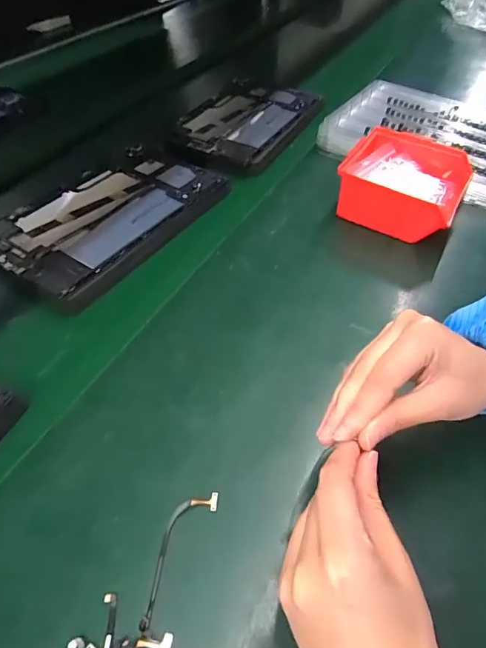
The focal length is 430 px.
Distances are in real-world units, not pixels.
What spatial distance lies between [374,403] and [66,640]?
0.718 ft

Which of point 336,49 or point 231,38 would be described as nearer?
point 231,38

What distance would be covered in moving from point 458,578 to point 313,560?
0.146 meters

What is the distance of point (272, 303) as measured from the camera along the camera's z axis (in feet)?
1.410

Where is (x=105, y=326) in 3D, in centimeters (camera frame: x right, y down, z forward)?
(-12.3, -0.1, 41.1)

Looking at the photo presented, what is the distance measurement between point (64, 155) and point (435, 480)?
625mm

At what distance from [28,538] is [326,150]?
0.542 metres

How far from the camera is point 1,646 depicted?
28.3cm

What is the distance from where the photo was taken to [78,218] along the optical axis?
48.9cm

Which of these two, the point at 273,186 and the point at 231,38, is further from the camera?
the point at 231,38

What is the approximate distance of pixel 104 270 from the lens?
1.444ft

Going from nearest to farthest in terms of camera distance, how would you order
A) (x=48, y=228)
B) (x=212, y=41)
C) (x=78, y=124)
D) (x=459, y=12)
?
(x=48, y=228) < (x=78, y=124) < (x=459, y=12) < (x=212, y=41)

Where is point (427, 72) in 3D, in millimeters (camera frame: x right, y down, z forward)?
(375, -515, 787)

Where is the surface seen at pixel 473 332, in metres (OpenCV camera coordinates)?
(0.165, 0.005, 0.294)

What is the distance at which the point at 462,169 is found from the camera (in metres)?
0.484

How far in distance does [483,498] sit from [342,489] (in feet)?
0.539

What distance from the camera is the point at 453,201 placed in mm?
480

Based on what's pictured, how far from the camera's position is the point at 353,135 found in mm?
574

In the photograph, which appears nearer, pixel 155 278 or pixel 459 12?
pixel 155 278

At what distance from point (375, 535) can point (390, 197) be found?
337 millimetres

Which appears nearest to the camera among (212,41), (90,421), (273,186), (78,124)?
(90,421)

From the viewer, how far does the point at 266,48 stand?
1.512 meters

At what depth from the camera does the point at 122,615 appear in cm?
28.3
